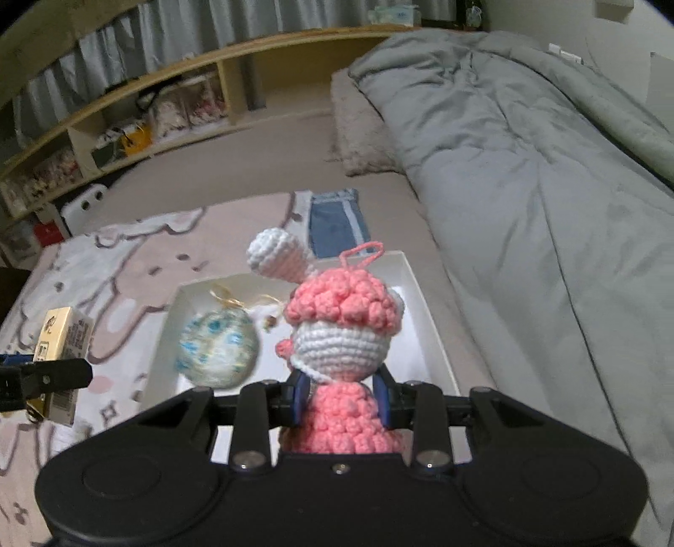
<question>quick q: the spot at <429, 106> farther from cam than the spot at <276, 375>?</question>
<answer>yes</answer>
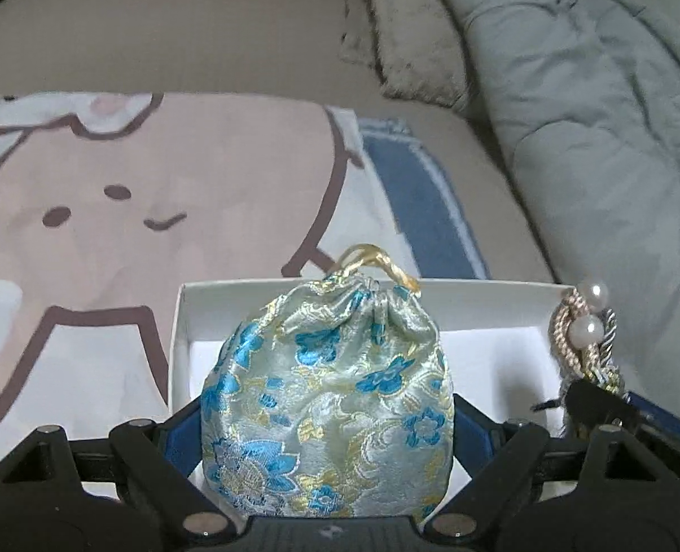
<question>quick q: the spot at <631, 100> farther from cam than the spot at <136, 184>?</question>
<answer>yes</answer>
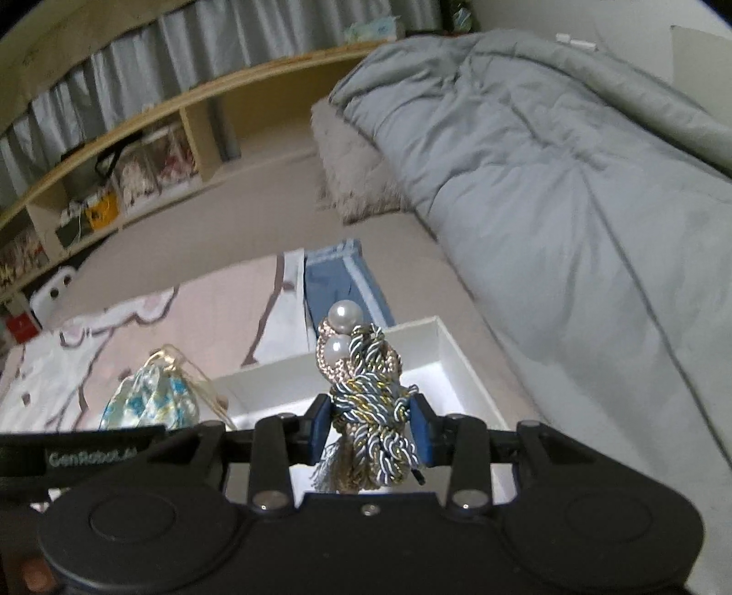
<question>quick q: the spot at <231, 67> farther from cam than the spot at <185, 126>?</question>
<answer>yes</answer>
